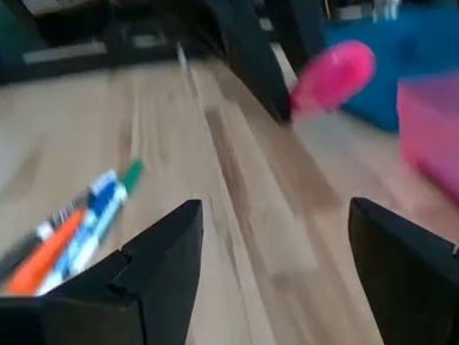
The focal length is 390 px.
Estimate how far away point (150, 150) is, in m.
0.409
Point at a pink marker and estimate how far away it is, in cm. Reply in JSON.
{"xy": [338, 71], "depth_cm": 11.2}
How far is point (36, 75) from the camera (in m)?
0.642
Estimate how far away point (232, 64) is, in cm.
14.2
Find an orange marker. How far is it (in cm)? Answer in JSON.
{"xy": [24, 284], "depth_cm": 25.5}
